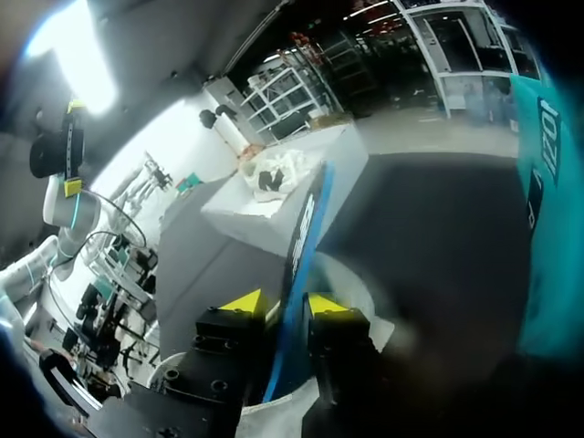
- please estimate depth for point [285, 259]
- 32.8 cm
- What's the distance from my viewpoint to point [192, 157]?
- 394.5 cm
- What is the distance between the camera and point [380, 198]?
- 29.4 cm
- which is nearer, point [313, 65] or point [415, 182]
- point [415, 182]
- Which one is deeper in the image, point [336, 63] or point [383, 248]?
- point [336, 63]
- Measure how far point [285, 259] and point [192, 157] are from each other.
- 449.1 cm
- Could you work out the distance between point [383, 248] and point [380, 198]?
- 10.3 cm
